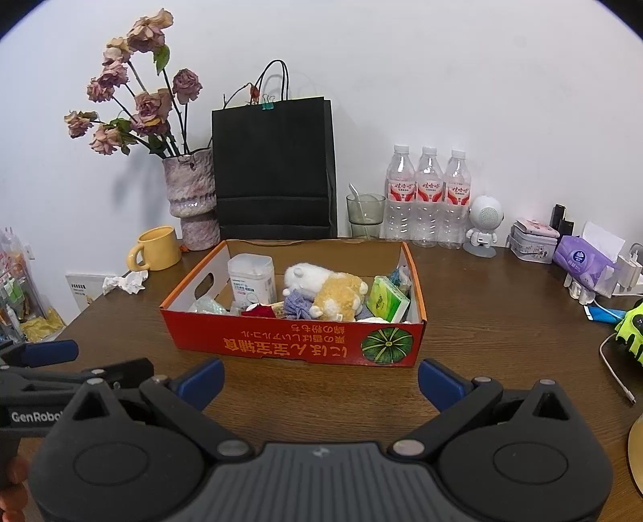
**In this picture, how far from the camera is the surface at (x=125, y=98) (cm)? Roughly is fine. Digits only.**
60

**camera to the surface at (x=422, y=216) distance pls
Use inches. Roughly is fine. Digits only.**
25

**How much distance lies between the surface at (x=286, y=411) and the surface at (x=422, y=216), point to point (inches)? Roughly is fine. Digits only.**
20

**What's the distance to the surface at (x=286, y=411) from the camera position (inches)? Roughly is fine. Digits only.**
12

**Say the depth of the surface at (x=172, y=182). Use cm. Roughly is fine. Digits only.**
59

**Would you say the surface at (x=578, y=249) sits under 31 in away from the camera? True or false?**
True

